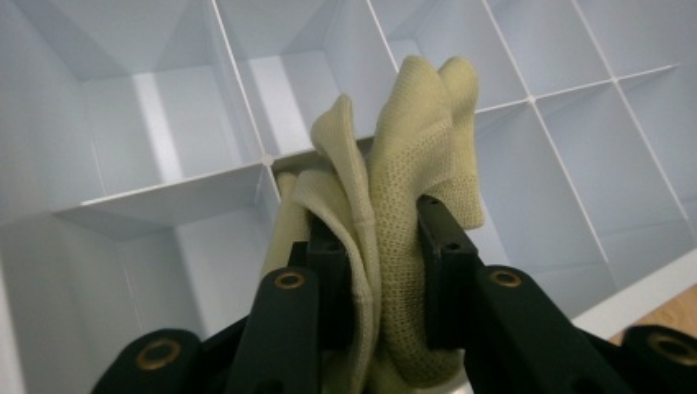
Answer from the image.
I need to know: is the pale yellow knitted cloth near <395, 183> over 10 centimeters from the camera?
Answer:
no
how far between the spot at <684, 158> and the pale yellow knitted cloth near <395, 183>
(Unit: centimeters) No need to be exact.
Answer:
Best guess: 22 centimeters.
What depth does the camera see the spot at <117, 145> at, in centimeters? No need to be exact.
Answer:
About 15 centimeters.
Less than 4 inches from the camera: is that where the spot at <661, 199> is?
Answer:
no
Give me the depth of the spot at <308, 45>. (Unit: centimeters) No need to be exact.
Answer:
Around 18 centimeters.
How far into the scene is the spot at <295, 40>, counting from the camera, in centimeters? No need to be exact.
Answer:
17 centimeters.
